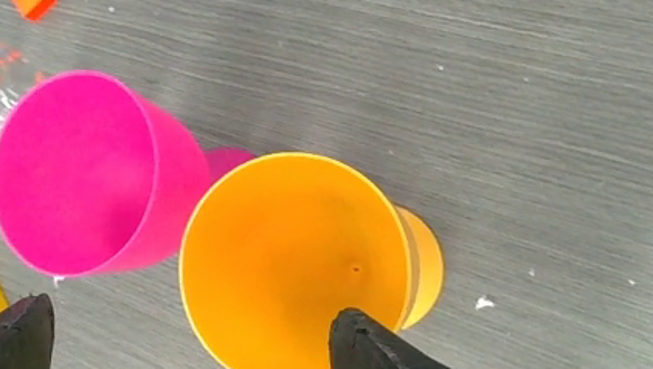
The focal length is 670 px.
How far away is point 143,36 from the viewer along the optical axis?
45.0 centimetres

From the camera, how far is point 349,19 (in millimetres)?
415

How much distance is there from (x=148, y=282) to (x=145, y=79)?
5.38 inches

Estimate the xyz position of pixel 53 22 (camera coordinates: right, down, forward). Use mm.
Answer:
(-198, -119, 471)

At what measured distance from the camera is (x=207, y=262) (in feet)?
0.838

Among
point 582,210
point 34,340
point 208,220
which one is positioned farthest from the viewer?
point 582,210

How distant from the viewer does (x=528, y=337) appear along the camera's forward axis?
369 millimetres

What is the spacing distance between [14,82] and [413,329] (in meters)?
0.249

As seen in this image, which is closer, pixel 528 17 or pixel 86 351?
pixel 528 17

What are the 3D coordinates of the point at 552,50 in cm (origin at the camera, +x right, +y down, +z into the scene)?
(11.5, -6.9, 38.5)

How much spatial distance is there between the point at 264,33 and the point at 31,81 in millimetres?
154

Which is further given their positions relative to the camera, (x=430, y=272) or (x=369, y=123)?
(x=369, y=123)

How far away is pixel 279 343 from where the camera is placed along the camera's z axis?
10.40 inches

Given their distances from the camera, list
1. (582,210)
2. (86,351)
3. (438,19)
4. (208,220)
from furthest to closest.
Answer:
(86,351) > (438,19) > (582,210) > (208,220)

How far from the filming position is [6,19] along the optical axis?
1.580 ft

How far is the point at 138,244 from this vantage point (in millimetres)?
254

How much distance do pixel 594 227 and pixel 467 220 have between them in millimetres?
61

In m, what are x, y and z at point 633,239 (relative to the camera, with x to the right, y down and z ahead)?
(0.150, 0.029, 0.364)

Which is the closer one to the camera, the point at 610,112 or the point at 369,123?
the point at 610,112

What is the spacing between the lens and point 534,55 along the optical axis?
1.270 ft

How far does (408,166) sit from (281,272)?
122mm

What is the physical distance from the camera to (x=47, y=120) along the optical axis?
0.283 m
